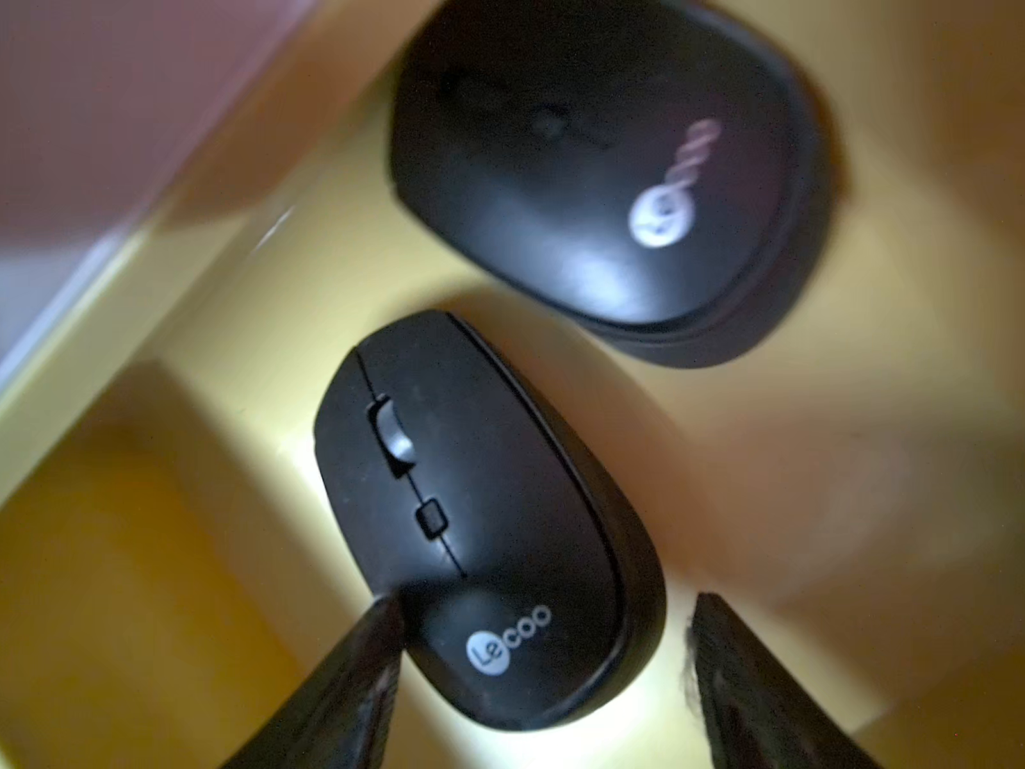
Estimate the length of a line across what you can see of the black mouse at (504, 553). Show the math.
True size ≈ 8.8 cm
Edges: (374, 334), (596, 706)
Size in the image = √((596 − 374)² + (706 − 334)²) = 433 px
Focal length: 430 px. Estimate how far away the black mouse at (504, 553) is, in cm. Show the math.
Distance = focal length × true size / size in the image = 430 × 8.8 / 433 = 8.7 cm
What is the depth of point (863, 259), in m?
0.099
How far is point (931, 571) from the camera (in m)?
0.101
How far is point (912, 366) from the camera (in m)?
0.099
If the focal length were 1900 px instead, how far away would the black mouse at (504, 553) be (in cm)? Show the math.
Distance = focal length × true size / size in the image = 1900 × 8.8 / 433 = 38.6 cm
